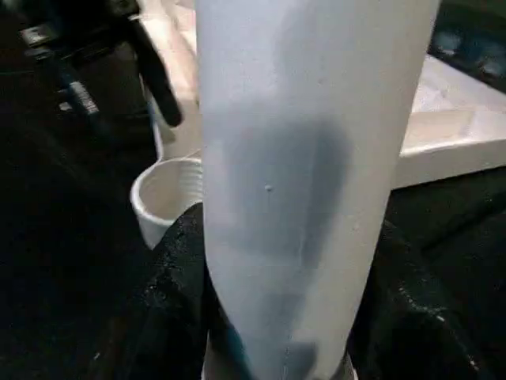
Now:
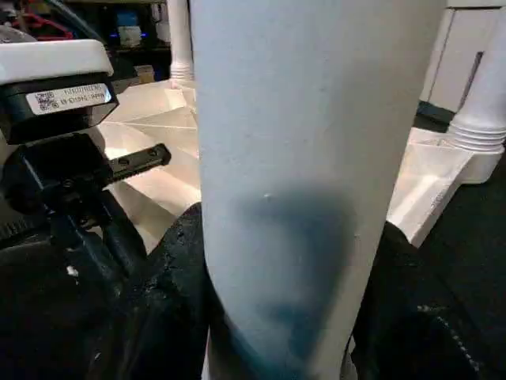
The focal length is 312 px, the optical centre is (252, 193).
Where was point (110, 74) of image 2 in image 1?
out of view
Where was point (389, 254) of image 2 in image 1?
on the gripper
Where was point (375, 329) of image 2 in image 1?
on the gripper
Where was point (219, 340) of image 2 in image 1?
on the gripper
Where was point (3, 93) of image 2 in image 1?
out of view
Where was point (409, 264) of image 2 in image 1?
on the gripper
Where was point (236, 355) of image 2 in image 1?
on the gripper
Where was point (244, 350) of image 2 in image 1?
on the gripper
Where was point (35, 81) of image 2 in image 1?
out of view
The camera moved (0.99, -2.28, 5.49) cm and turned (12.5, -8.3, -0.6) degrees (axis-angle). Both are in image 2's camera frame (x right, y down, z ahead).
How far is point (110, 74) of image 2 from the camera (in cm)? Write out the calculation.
Match in image 1: out of view, so can't triangulate
Estimated depth ≈ 15.0 cm
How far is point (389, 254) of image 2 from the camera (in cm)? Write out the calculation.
Match in image 1: it moves with the camera, so can't triangulate
Estimated depth ≈ 6.8 cm
